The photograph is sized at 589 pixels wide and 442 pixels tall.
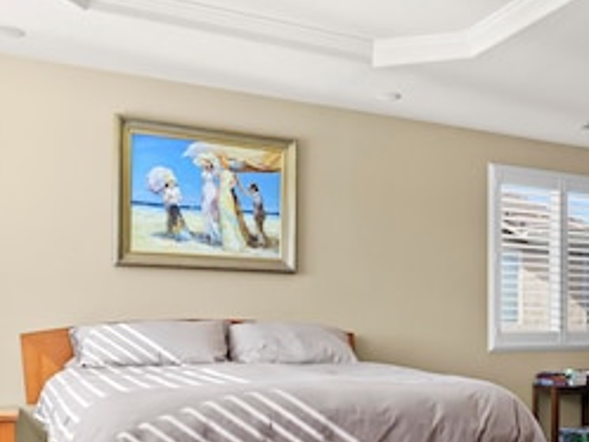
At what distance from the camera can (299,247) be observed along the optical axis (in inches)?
193

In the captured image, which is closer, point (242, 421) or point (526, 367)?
point (242, 421)

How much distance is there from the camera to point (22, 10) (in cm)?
388

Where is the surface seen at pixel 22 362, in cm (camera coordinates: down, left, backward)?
(82, 151, -423)

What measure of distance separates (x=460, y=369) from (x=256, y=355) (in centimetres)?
183

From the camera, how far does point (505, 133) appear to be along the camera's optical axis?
566 centimetres

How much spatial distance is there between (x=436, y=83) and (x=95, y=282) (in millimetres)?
2408

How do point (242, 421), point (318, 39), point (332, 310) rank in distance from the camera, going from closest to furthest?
point (242, 421)
point (318, 39)
point (332, 310)

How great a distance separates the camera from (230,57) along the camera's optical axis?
4.37m

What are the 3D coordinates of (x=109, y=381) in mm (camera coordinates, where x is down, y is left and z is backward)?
(715, 790, -3208)

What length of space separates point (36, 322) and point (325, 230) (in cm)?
189

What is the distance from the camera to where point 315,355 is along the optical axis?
4283 mm

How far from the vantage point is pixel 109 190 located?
4544mm

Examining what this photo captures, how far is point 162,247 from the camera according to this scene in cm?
458

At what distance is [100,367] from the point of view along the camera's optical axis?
3920 millimetres

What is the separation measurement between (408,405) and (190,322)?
2.04 metres

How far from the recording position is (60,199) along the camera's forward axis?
14.6 feet

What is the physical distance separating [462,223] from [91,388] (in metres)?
3.31

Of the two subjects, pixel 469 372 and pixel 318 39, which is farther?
pixel 469 372

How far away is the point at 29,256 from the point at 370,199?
2228mm

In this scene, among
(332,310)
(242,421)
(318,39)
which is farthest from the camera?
(332,310)

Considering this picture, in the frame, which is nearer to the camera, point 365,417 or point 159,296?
point 365,417

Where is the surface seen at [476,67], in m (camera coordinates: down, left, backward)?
(-0.89, -1.09, -4.27)
